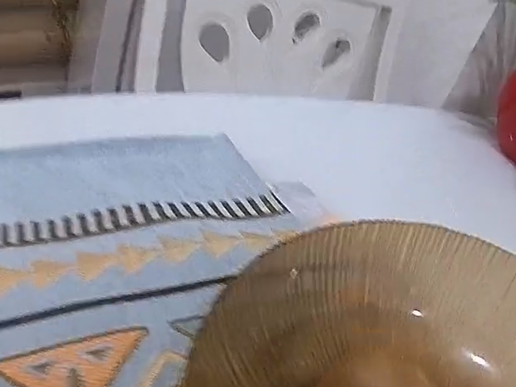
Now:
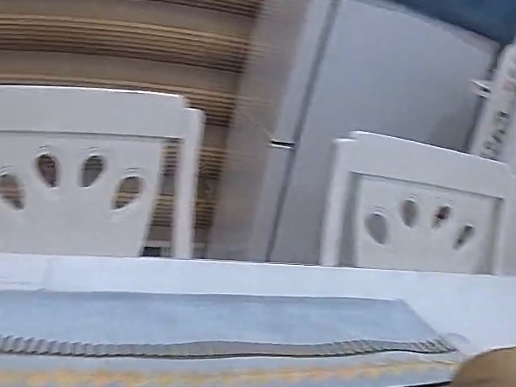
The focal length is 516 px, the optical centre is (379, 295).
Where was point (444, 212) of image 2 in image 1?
[310, 21]
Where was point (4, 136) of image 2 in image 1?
out of view
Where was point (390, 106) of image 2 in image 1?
out of view
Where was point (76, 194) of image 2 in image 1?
out of view
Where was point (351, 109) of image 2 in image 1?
out of view
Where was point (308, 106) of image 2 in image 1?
out of view
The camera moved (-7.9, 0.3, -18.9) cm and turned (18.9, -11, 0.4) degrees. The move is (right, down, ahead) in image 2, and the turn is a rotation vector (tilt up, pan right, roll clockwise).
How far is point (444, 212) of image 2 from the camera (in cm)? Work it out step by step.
Match in image 1: (310, 21)
Lens distortion: too large to triangulate
Depth: about 87.0 cm
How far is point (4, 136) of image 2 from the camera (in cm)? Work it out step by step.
Match in image 1: out of view, so can't triangulate
Depth: about 52.1 cm
